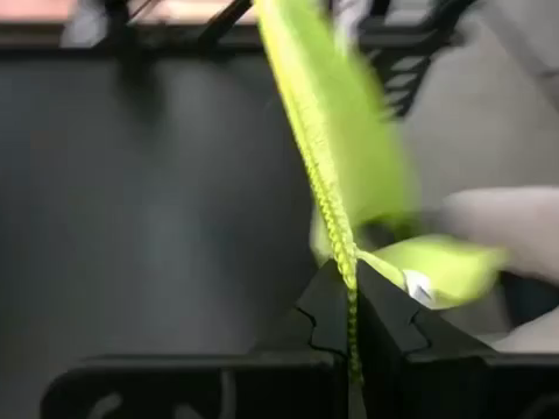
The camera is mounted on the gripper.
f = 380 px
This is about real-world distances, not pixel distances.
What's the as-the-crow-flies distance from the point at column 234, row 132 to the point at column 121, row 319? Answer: 29.0 centimetres.
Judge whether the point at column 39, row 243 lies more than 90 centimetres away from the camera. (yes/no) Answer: No.
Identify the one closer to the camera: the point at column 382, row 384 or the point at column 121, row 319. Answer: The point at column 382, row 384.
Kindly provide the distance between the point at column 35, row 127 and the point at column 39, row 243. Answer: 18.0 centimetres.
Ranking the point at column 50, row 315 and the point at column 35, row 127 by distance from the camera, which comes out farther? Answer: The point at column 35, row 127.
